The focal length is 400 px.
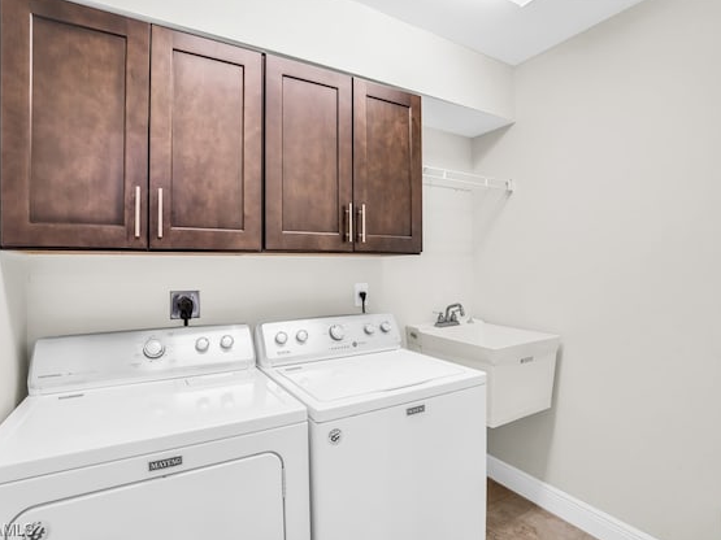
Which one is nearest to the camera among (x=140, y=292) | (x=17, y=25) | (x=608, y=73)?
(x=17, y=25)

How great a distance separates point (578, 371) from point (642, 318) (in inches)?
17.2

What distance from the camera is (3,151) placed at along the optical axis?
43.8 inches

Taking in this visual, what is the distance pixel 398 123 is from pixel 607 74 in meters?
1.08

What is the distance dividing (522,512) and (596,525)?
1.19 feet

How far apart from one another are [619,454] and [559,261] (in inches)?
39.0

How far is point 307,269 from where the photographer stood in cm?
202

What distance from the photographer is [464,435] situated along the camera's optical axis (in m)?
1.49

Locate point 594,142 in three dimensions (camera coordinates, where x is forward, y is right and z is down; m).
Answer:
(2.00, 1.19, -0.65)

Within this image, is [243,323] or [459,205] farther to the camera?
[459,205]

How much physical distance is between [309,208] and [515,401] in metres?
1.38

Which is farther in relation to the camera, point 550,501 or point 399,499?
point 550,501

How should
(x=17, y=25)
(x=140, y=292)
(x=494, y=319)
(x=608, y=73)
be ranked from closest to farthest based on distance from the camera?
1. (x=17, y=25)
2. (x=140, y=292)
3. (x=608, y=73)
4. (x=494, y=319)

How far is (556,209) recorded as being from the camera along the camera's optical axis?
85.9 inches

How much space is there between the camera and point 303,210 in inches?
62.8

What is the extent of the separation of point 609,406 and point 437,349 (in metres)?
0.87

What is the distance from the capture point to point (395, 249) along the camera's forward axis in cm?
183

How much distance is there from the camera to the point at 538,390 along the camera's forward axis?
6.84ft

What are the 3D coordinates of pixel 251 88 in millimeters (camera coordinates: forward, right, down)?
(1484, -411, -683)

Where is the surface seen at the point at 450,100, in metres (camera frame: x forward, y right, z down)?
(2.11, 0.48, -0.91)

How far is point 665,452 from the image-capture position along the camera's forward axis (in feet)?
5.73

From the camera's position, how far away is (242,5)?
1.53 meters

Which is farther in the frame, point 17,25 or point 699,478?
point 699,478
